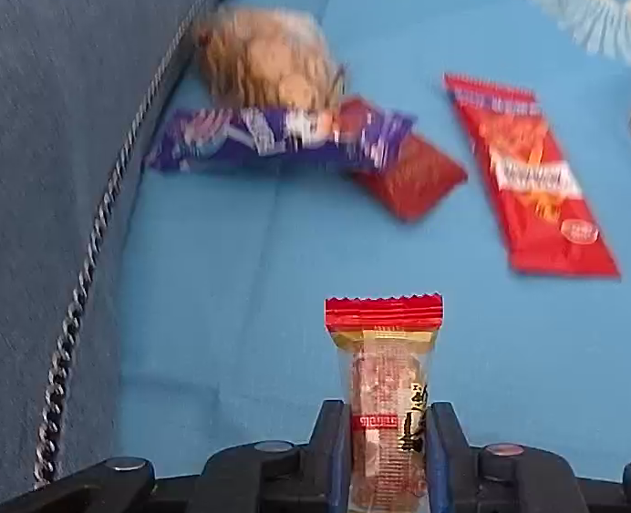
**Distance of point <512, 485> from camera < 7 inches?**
Yes.

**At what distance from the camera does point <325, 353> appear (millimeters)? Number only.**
254

